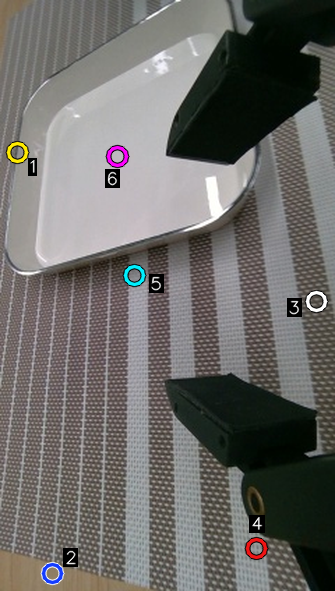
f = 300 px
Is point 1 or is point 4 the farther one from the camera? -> point 1
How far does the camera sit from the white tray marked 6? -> 18.7 centimeters
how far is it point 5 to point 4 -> 12.2 centimeters
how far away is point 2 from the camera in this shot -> 13.2 centimeters
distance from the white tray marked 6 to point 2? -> 21.6 centimeters
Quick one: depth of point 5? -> 15.8 centimeters
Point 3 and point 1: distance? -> 20.8 centimeters
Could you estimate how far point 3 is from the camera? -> 11.9 centimeters
